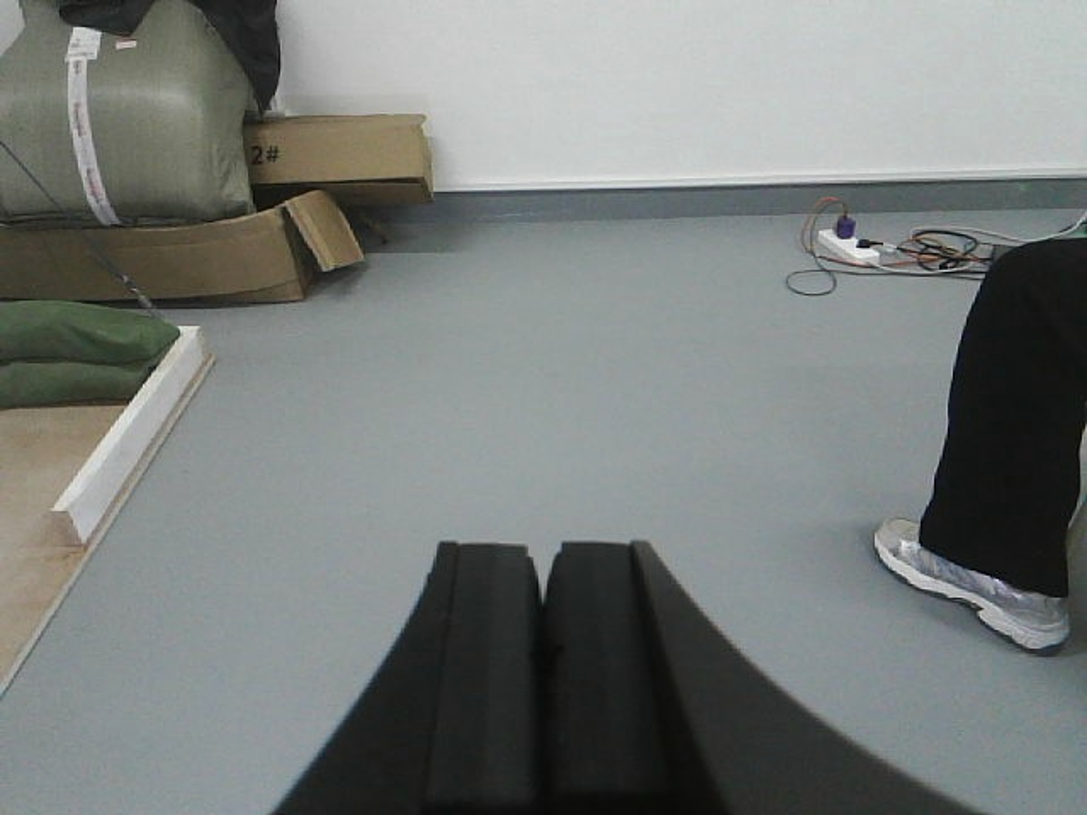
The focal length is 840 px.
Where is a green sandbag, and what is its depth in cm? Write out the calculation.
Location: (65, 352)
Edge pixels: (90, 304), (90, 399)
Apparent size = 399 - 304 = 95 px
Physical size ≈ 20.3 cm
Distance = focal length · physical size / apparent size = 840 · 20.3 / 95 = 179.5 cm
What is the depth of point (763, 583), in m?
1.358
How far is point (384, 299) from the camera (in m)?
2.282
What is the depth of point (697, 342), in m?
2.041
